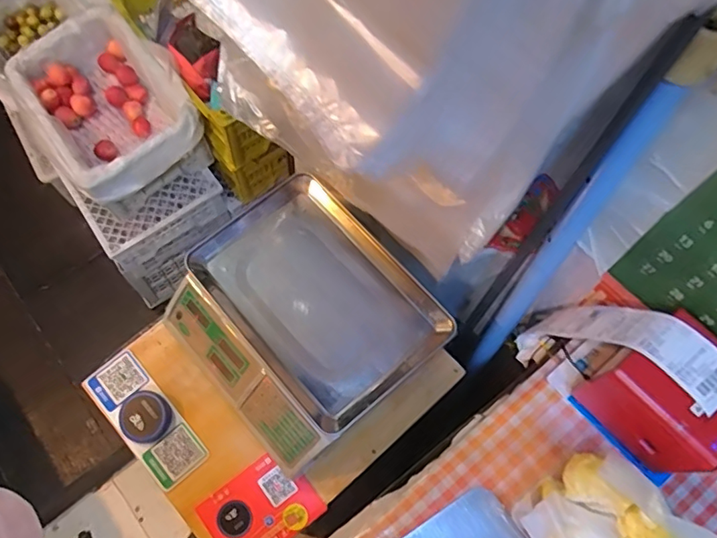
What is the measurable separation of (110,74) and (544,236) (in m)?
1.03

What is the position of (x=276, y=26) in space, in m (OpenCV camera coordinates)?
(-0.058, -0.164, 0.373)

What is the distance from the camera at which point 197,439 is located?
771 millimetres

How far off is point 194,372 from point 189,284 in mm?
146

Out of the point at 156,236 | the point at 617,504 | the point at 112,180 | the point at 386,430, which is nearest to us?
the point at 617,504

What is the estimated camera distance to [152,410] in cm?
77.9

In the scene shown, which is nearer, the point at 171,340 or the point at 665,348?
the point at 665,348

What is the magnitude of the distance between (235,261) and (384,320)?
0.23 m

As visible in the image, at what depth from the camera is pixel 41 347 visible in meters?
1.56

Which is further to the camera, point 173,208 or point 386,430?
point 173,208

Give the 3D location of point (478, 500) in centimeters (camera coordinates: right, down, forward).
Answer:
(13.6, 26.8, 60.1)

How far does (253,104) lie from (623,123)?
0.34 m

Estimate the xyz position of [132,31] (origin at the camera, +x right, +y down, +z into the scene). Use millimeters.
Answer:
(-484, -499, 1125)

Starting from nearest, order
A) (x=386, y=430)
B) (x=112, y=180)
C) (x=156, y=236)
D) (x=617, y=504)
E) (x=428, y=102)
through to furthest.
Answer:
1. (x=428, y=102)
2. (x=617, y=504)
3. (x=386, y=430)
4. (x=112, y=180)
5. (x=156, y=236)

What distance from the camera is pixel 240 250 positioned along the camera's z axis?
762 mm

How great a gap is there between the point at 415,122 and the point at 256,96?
9.98 inches

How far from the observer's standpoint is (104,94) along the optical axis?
1159 mm

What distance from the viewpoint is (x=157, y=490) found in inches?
55.44

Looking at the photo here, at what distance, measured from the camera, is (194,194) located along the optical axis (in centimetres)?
123.7

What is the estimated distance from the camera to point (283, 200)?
79.0 centimetres

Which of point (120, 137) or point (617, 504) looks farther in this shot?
point (120, 137)

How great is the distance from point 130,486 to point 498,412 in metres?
1.17

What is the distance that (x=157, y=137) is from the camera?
104.0 cm
